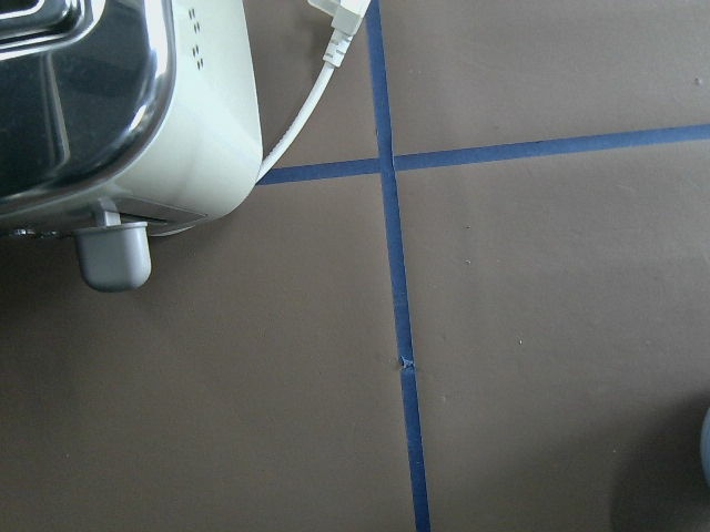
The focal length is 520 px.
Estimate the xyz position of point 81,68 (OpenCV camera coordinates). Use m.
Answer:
(-0.082, -0.060, 0.154)

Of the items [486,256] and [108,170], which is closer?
[108,170]

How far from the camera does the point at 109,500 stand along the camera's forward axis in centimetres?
35.3

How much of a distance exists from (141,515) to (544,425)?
28.2 cm

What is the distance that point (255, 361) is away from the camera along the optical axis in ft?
1.138

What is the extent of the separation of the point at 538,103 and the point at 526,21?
53mm

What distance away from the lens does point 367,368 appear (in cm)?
34.7

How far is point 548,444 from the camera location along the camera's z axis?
0.349 meters

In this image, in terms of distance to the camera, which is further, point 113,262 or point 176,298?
point 176,298

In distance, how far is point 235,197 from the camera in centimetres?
29.7

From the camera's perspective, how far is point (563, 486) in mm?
350

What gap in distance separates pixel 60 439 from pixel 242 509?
133 mm

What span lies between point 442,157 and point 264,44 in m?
0.136

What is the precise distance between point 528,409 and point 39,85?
1.060 ft

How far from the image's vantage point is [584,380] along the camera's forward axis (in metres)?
0.346

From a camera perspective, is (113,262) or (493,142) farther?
(493,142)

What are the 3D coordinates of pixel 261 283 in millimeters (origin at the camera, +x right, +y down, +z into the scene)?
(-63, 9, 344)

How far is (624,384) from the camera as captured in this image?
34.6 centimetres

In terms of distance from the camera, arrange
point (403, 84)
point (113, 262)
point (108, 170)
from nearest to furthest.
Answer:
point (108, 170), point (113, 262), point (403, 84)

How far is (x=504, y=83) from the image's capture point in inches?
13.18

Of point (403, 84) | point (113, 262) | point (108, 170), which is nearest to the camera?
point (108, 170)

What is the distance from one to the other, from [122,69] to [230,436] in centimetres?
26.1

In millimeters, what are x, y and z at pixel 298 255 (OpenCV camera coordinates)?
(-38, -9, 343)
